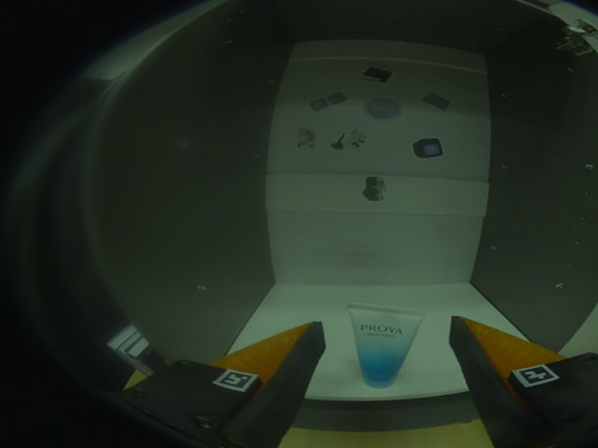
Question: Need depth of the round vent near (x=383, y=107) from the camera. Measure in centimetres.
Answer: 40.8 cm

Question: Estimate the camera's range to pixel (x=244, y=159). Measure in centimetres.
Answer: 37.4 cm

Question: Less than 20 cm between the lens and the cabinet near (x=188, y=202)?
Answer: no

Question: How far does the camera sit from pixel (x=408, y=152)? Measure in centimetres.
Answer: 41.4 cm

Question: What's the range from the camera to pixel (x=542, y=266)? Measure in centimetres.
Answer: 21.1 cm

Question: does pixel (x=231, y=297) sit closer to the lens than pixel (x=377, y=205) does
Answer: yes

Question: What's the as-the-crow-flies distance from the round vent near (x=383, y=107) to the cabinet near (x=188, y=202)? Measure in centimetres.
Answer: 36.3 cm

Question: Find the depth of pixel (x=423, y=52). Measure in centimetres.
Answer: 36.2 cm

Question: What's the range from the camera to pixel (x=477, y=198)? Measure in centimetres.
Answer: 39.6 cm

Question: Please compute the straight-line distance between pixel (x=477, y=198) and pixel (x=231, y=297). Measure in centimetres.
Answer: 44.9 cm

